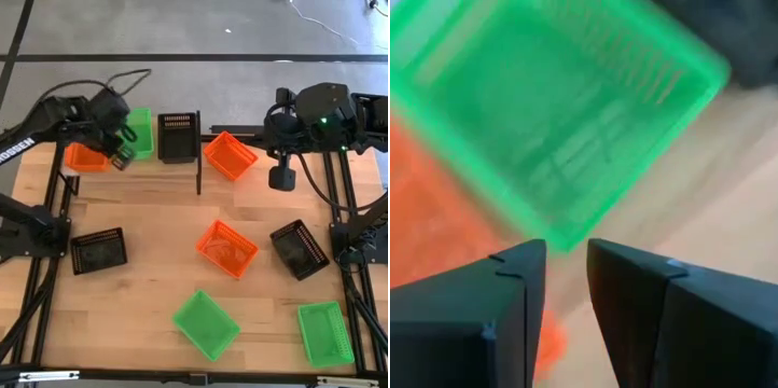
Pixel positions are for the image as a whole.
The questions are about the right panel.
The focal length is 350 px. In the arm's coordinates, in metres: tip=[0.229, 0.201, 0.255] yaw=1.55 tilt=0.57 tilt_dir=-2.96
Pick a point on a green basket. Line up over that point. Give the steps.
Green basket: pixel (543, 97)
Going straight down, the gripper lands at: (575, 265)
Gap right in the picture ≈ -0.017 m
Gap up in the picture ≈ 0.107 m
Picture right, in the arm's axes = (cos(yaw), sin(yaw)) = (cos(1.55), sin(1.55)) = (0.021, 1.000)
Picture up, in the arm's axes = (-sin(yaw), cos(yaw)) = (-1.000, 0.021)
Move = gap right × picture right + gap up × picture up = -0.017 × (0.021, 1.000) + 0.107 × (-1.000, 0.021) = (-0.107, -0.015) m
Goal = tip + move = (0.229, 0.201) + (-0.107, -0.015) = (0.122, 0.186) m
Distance to move = √((-0.107)² + (-0.015)²) = 0.108 m
Lined up before the move (within 0.02 m)? 0.108 ≥ 0.02, so no
